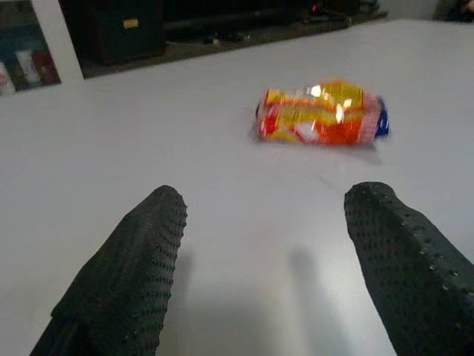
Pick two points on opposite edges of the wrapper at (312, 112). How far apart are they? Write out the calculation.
Actual size ≈ 12.0 cm
Edges: (256, 112), (386, 112)
Size in the image = 386 - 256 = 130 px
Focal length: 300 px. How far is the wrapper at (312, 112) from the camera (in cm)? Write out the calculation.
Depth = focal length × actual size / size in the image = 300 × 12.0 / 130 = 27.7 cm
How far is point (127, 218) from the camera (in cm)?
7.8
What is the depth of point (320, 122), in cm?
27.5
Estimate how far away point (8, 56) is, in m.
0.798
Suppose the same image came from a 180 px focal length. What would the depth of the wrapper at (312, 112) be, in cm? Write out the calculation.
Depth = focal length × actual size / size in the image = 180 × 12.0 / 130 = 16.6 cm
